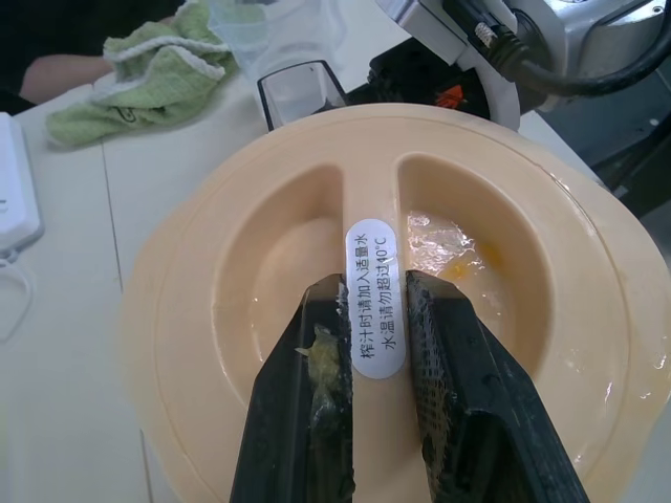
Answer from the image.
Estimate the camera's range to the spot at pixel (x=426, y=311). Answer in metres. -> 0.077
Estimate the camera's range to the spot at pixel (x=168, y=417). Answer in metres. -> 0.101
Estimate the camera's range to the spot at pixel (x=261, y=203). Answer in metres. -> 0.119
